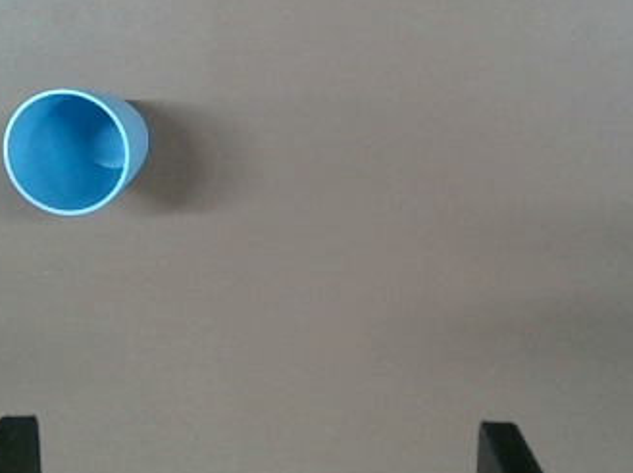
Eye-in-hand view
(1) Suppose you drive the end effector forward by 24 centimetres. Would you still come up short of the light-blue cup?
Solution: yep
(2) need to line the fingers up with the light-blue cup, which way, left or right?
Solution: It's left for the light-blue cup.
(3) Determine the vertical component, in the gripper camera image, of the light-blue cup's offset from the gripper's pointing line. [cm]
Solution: Shift 2.3 centimetres up to line up.
